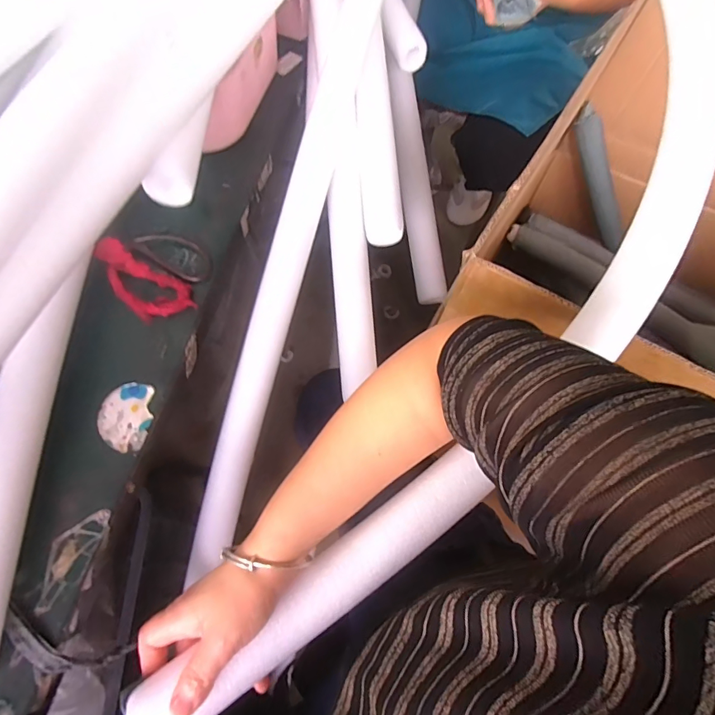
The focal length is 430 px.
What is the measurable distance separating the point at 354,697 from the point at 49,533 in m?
0.29

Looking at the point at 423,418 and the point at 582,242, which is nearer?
the point at 423,418

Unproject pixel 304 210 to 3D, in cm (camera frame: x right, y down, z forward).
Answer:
(-6.4, -16.5, 50.3)

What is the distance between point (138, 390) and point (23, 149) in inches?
8.70

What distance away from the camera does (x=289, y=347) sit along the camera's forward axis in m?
1.20

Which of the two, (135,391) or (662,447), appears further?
(135,391)

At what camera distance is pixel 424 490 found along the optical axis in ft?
1.08

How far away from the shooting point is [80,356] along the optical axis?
413 mm

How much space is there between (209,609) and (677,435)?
0.928 ft

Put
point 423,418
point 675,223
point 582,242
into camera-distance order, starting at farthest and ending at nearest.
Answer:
point 582,242
point 675,223
point 423,418

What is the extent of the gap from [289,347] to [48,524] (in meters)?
0.86

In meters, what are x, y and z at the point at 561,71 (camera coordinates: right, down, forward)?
(0.338, -0.477, 0.792)

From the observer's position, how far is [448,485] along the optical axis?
32.5 cm

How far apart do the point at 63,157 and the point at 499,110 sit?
71.9cm

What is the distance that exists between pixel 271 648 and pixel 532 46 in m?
0.98

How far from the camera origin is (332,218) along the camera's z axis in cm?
53.1

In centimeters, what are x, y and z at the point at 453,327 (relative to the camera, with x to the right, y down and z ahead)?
(6.6, -2.0, 31.8)

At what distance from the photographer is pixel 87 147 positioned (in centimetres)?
29.9

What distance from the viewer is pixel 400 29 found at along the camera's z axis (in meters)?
0.63

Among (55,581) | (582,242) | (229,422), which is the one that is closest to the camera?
(55,581)

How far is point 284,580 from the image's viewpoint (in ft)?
0.97

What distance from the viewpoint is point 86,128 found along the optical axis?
0.29 meters

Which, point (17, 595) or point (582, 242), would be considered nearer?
point (17, 595)
